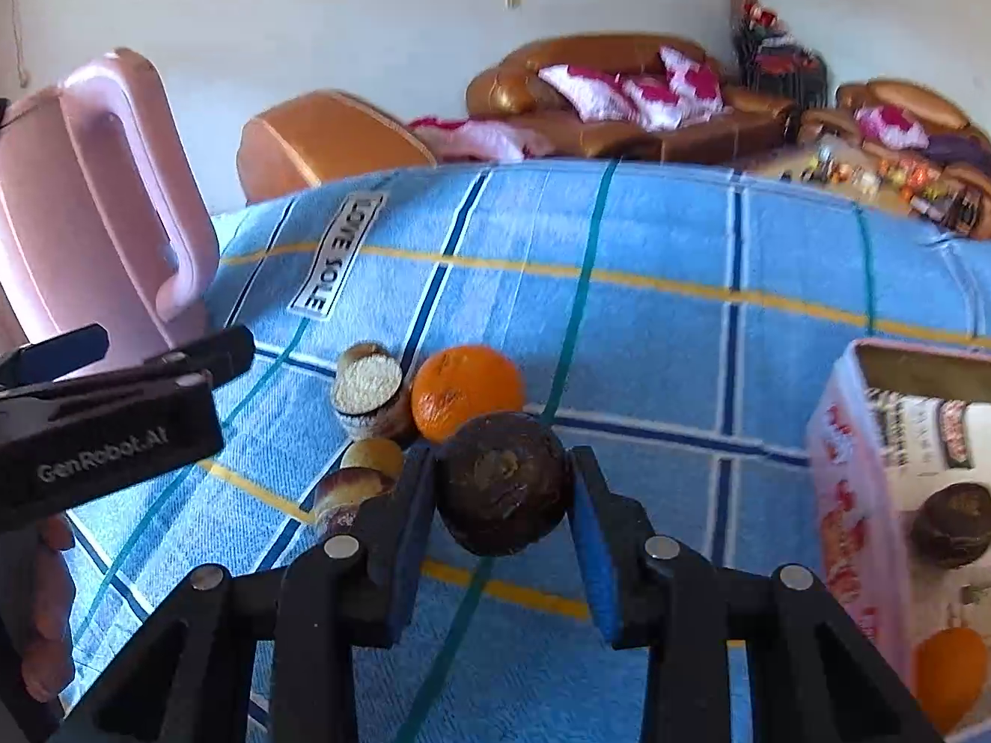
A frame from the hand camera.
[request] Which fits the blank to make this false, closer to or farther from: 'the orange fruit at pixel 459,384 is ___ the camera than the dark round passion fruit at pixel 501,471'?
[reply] closer to
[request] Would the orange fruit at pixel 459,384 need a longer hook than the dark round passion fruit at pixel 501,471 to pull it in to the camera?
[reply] yes
